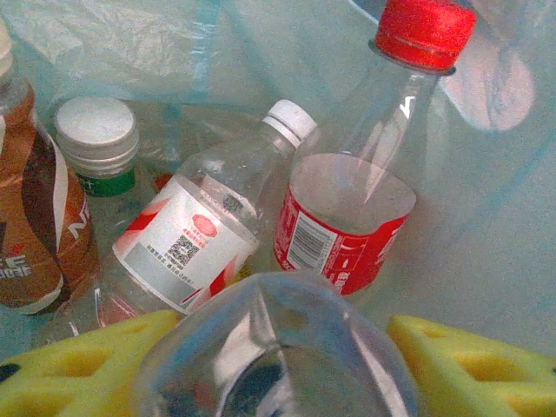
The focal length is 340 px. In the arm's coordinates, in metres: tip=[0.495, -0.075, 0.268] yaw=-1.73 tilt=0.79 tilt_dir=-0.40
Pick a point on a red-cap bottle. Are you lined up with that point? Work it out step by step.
Red-cap bottle: at (347, 226)
Going straight down, the gripper lands at: (282, 332)
Offset right in the image ≈ 0.040 m
Offset up in the image ≈ 0.043 m
Image right, in the arm's axes = (cos(yaw), sin(yaw)) = (cos(-1.73), sin(-1.73)) = (-0.159, -0.987)
Image up, in the arm's axes = (-sin(yaw), cos(yaw)) = (0.987, -0.159)
Move = offset right × image right + offset up × image up = 0.040 × (-0.159, -0.987) + 0.043 × (0.987, -0.159) = (0.036, -0.046) m
Target = tip + move = (0.495, -0.075) + (0.036, -0.046) = (0.531, -0.121) m
Length of the move = √(0.036² + (-0.046)²) = 0.058 m
Lined up (within 0.02 m)? 0.058 ≥ 0.02, so no
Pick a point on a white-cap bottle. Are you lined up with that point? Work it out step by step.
White-cap bottle: at (195, 248)
Going straight down, the gripper lands at: (282, 332)
Offset right in the image ≈ -0.027 m
Offset up in the image ≈ 0.035 m
Image right, in the arm's axes = (cos(yaw), sin(yaw)) = (cos(-1.73), sin(-1.73)) = (-0.159, -0.987)
Image up, in the arm's axes = (-sin(yaw), cos(yaw)) = (0.987, -0.159)
Move = offset right × image right + offset up × image up = -0.027 × (-0.159, -0.987) + 0.035 × (0.987, -0.159) = (0.039, 0.021) m
Target = tip + move = (0.495, -0.075) + (0.039, 0.021) = (0.534, -0.054) m
Length of the move = √(0.039² + 0.021²) = 0.044 m
Lined up (within 0.02 m)? 0.044 ≥ 0.02, so no
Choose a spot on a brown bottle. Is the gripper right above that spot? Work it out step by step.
Brown bottle: at (35, 226)
Going straight down, the gripper lands at: (282, 332)
Offset right in the image ≈ -0.091 m
Offset up in the image ≈ 0.039 m
Image right, in the arm's axes = (cos(yaw), sin(yaw)) = (cos(-1.73), sin(-1.73)) = (-0.159, -0.987)
Image up, in the arm's axes = (-sin(yaw), cos(yaw)) = (0.987, -0.159)
Move = offset right × image right + offset up × image up = -0.091 × (-0.159, -0.987) + 0.039 × (0.987, -0.159) = (0.053, 0.084) m
Target = tip + move = (0.495, -0.075) + (0.053, 0.084) = (0.548, 0.009) m
Length of the move = √(0.053² + 0.084²) = 0.099 m
Lined up (within 0.02 m)? 0.099 ≥ 0.02, so no
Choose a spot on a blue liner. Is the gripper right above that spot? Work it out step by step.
Blue liner: at (495, 226)
Going straight down, the gripper lands at: (282, 332)
Offset right in the image ≈ 0.088 m
Offset up in the image ≈ 0.037 m
Image right, in the arm's axes = (cos(yaw), sin(yaw)) = (cos(-1.73), sin(-1.73)) = (-0.159, -0.987)
Image up, in the arm's axes = (-sin(yaw), cos(yaw)) = (0.987, -0.159)
Move = offset right × image right + offset up × image up = 0.088 × (-0.159, -0.987) + 0.037 × (0.987, -0.159) = (0.023, -0.093) m
Target = tip + move = (0.495, -0.075) + (0.023, -0.093) = (0.518, -0.168) m
Length of the move = √(0.023² + (-0.093)²) = 0.096 m
Lined up (within 0.02 m)? 0.096 ≥ 0.02, so no
